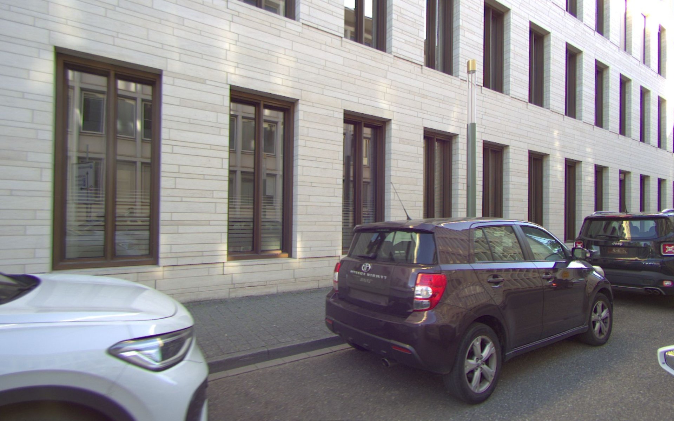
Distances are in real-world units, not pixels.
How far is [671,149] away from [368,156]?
21.1 m

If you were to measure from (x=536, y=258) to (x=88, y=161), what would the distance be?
15663mm

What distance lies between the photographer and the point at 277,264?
658 cm

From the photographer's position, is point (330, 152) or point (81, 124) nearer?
point (330, 152)

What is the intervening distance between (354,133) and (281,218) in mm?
2593

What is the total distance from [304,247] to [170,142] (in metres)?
2.98

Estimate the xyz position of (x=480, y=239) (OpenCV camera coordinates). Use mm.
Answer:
(1346, 246, 3301)

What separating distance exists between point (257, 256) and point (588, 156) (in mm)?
13896

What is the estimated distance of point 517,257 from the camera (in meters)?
3.57

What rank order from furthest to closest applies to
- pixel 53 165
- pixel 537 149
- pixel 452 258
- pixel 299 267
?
1. pixel 537 149
2. pixel 299 267
3. pixel 53 165
4. pixel 452 258

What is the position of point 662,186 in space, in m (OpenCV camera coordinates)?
(17.42, -1.40, 18.63)

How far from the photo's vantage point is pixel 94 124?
31.2 ft

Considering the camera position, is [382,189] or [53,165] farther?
[382,189]

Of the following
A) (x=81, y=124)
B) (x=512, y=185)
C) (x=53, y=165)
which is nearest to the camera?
(x=53, y=165)

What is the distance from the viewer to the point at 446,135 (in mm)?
9588

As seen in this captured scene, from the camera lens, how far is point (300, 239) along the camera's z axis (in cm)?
685

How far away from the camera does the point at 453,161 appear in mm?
9489

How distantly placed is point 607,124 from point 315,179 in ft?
47.3

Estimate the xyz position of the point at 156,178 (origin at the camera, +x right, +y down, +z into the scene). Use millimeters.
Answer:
(-2992, -536, 5629)

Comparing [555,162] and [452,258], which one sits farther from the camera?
[555,162]

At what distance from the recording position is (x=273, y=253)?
671 centimetres

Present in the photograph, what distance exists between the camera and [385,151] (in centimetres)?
819

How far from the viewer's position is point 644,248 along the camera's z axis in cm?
583
